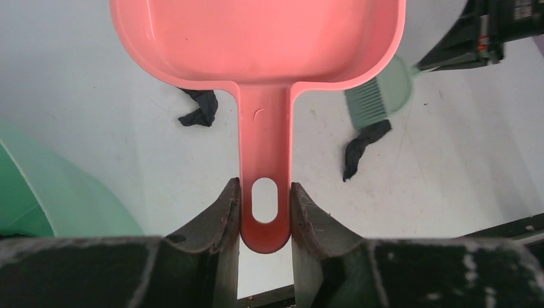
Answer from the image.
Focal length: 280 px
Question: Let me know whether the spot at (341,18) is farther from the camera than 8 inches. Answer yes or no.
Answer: no

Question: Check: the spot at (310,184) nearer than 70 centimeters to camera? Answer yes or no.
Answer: yes

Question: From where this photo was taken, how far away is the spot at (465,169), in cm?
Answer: Depth: 51.2 centimeters.

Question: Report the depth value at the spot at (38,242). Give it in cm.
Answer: I'd estimate 3.3 centimeters.

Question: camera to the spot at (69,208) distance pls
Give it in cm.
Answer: It's roughly 19.5 centimeters from the lens.

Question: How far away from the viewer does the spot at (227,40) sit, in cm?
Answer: Maybe 15.2 centimeters.

